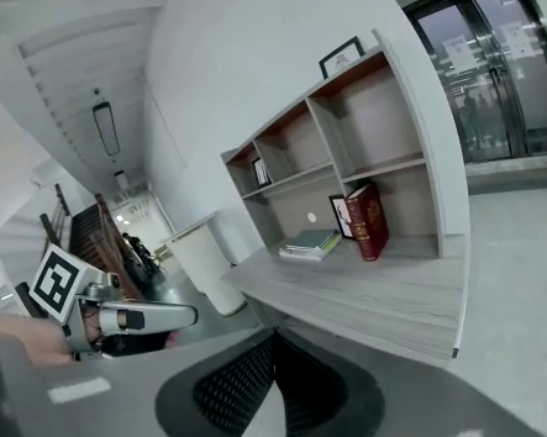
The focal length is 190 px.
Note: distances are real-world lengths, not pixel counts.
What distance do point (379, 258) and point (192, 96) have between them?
59.95 inches

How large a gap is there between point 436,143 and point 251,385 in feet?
2.18

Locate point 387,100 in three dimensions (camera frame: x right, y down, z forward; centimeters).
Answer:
(33.6, -36.3, 46.6)

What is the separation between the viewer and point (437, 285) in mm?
347

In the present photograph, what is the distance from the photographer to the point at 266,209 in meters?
1.14

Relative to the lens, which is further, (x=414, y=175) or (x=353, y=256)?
(x=353, y=256)

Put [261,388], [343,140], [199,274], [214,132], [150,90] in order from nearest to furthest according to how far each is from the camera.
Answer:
[261,388] < [343,140] < [214,132] < [199,274] < [150,90]

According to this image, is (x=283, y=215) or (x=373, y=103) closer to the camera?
(x=373, y=103)

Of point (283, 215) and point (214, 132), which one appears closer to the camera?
point (283, 215)

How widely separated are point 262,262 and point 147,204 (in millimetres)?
5250

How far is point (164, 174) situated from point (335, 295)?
3072 millimetres

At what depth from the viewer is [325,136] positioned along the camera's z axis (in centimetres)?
54.6

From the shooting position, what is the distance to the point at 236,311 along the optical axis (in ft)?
4.61

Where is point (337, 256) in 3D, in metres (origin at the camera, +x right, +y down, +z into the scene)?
(0.256, 0.148, 0.705)

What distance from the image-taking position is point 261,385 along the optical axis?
7.8 centimetres

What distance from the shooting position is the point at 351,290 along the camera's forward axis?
0.49 meters

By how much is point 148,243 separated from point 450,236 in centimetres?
617.2

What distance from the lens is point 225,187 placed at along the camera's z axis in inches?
56.83

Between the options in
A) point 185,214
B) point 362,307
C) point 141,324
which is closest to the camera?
point 141,324

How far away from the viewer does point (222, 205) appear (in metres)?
1.64

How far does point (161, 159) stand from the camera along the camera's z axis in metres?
2.50

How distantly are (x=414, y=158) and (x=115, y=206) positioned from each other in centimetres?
607.7

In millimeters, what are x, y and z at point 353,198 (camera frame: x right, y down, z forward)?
(240, -64, 532)
